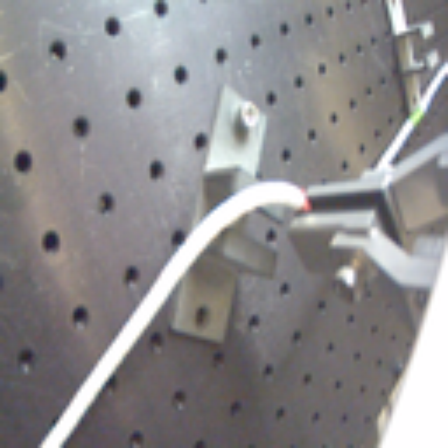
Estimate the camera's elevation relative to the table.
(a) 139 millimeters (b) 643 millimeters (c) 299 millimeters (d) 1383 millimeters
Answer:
a
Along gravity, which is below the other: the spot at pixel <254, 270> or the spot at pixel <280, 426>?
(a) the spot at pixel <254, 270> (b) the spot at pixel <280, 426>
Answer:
b
